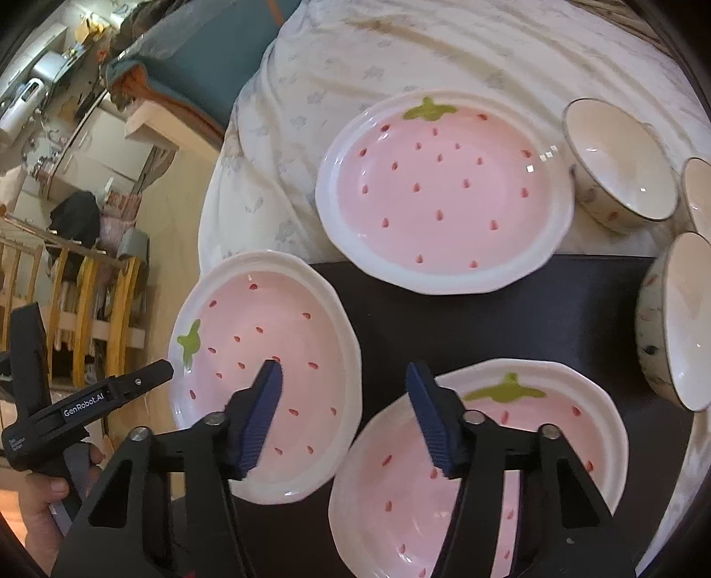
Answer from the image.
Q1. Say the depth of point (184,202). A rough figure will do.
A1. Depth: 1.21 meters.

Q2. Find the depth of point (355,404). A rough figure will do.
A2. 0.15 meters from the camera.

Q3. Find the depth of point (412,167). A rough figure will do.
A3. About 0.21 meters.

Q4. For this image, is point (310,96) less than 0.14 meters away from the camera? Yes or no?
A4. No

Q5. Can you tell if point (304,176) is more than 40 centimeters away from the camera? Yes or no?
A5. No

